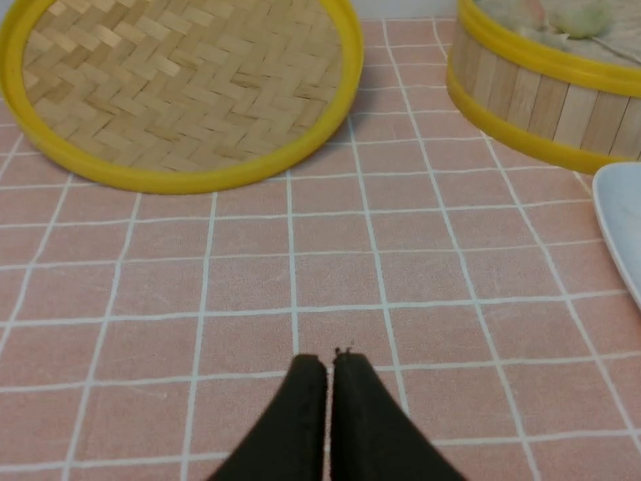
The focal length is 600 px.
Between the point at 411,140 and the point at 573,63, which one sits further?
the point at 411,140

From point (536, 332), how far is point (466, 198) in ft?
0.36

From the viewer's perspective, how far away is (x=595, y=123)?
0.38 metres

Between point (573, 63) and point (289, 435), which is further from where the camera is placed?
point (573, 63)

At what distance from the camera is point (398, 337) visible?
300mm

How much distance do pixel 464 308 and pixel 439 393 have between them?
0.06 m

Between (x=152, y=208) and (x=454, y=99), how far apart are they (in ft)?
0.81

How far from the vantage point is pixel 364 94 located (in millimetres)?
486

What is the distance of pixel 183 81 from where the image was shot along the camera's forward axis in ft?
1.51

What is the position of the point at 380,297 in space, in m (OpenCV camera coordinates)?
(0.032, 0.030, 0.320)

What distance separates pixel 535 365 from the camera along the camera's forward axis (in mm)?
288

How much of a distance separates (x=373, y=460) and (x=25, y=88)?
42.0cm

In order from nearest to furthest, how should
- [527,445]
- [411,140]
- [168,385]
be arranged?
[527,445], [168,385], [411,140]

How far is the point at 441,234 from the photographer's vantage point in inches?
14.14

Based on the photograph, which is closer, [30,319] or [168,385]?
[168,385]

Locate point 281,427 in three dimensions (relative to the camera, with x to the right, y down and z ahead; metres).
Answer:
(-0.006, 0.027, 0.086)

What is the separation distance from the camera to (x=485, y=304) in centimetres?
31.8

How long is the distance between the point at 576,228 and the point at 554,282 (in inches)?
2.01

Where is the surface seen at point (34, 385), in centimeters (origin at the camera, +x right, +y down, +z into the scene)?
(-13.1, 6.7, 27.7)

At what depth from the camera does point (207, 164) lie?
0.40m

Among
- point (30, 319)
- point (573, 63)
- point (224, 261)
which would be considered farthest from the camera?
point (573, 63)

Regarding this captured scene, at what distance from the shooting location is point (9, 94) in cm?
40.5

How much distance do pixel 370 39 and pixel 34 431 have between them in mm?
439
